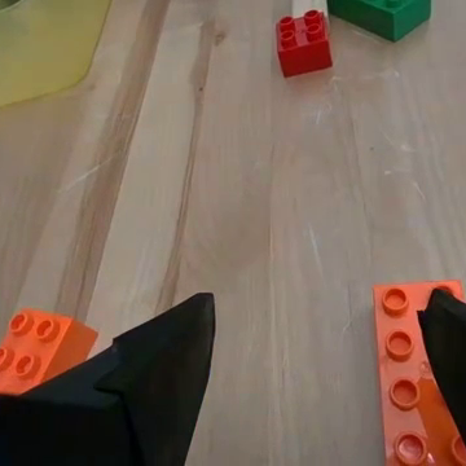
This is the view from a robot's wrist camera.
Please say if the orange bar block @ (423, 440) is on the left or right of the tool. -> right
